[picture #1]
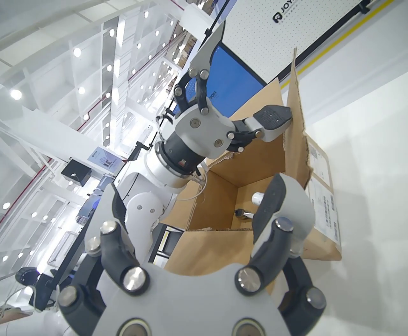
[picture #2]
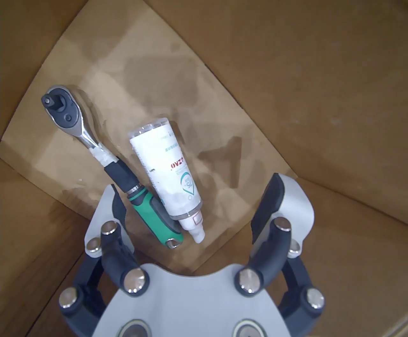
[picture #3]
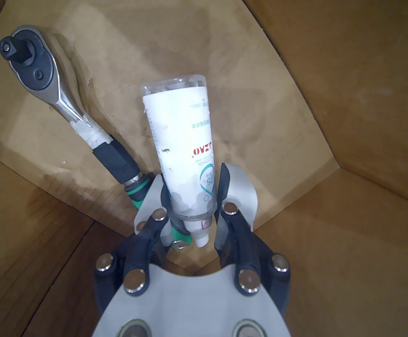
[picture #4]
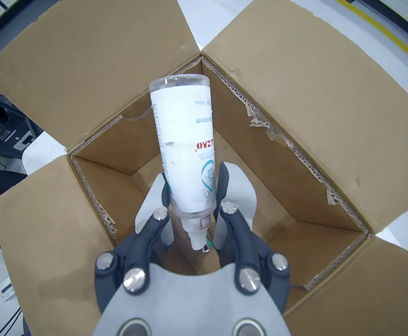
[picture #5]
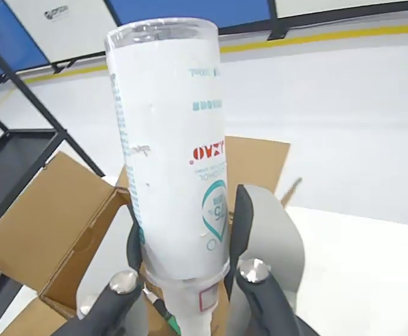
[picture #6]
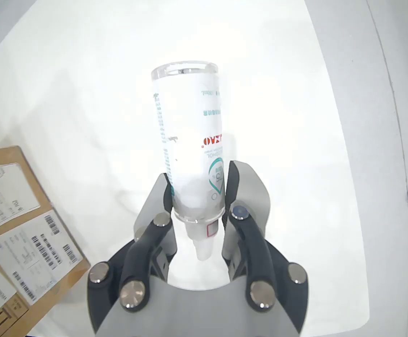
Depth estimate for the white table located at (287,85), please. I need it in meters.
0.17
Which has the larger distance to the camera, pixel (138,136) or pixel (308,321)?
pixel (308,321)
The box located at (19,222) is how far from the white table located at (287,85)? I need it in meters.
0.38
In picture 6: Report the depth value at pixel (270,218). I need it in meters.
0.22
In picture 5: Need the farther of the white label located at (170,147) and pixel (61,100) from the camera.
pixel (61,100)
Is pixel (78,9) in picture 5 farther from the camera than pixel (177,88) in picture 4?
Yes.
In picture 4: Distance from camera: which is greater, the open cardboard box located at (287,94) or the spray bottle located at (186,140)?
open cardboard box
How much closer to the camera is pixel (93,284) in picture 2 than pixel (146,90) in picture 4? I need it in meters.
0.13
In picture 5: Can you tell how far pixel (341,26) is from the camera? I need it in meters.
2.11
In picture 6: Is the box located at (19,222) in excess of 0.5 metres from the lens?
No.
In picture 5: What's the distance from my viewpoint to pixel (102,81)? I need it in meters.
2.78
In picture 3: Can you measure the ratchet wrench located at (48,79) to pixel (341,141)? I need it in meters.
0.22
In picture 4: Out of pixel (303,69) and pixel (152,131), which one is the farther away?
pixel (152,131)
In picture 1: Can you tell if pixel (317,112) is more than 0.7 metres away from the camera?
Yes.
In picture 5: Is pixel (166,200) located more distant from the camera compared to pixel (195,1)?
No.
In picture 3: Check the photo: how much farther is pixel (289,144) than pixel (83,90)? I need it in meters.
0.04
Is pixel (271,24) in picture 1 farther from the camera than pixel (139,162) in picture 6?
Yes.
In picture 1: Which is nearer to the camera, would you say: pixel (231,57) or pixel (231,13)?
pixel (231,13)
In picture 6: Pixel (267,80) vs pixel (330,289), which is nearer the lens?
pixel (267,80)
